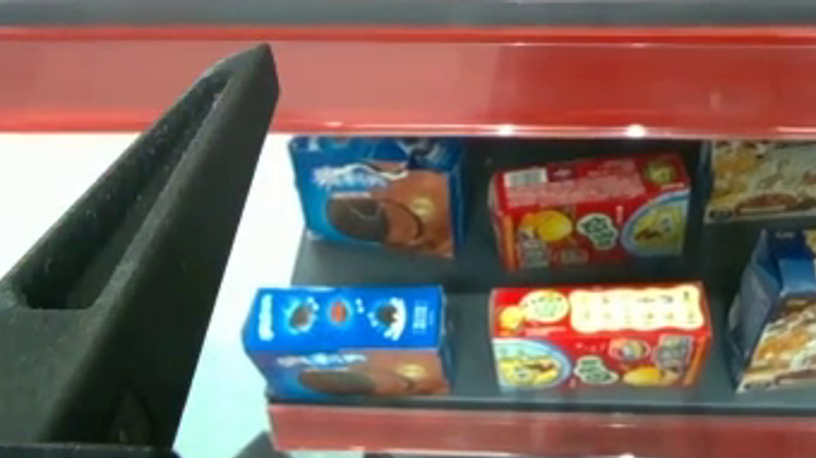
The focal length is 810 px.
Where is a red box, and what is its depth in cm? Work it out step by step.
Location: (579, 334)
Edges: (493, 338), (709, 335)
Span in the image = sqrt((709 - 493)**2 + (338 - 335)**2) = 216 px
Physical span ~ 14.1 cm
Depth = focal length * physical span / span in the image = 810 * 14.1 / 216 = 52.9 cm
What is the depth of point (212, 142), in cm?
10.4
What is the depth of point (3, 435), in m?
0.067
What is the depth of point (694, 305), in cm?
53.3
